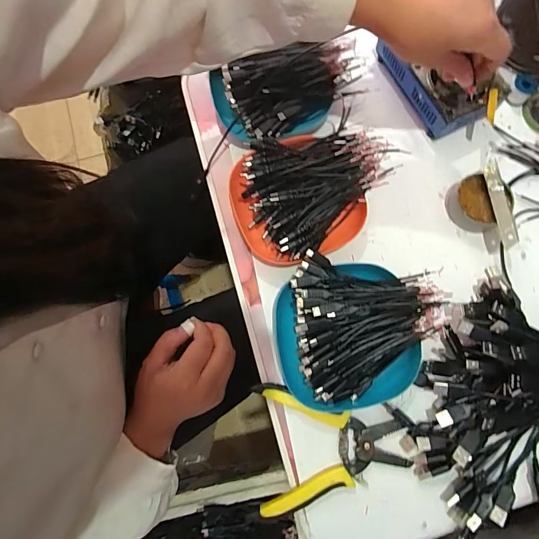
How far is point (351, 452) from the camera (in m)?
0.340
